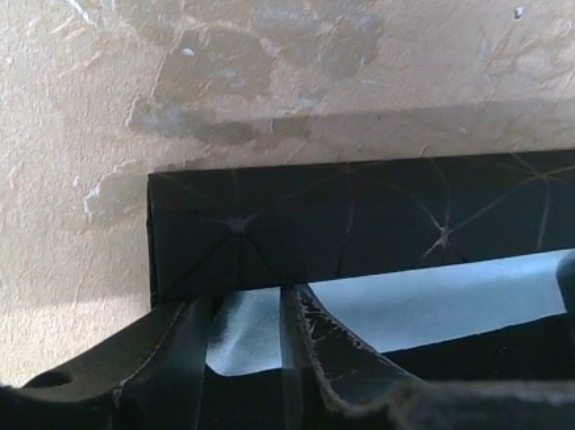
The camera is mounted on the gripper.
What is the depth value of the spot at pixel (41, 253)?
It's 13 cm away.
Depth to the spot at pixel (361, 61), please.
14 cm, roughly.
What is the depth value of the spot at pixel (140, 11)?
12 cm from the camera.
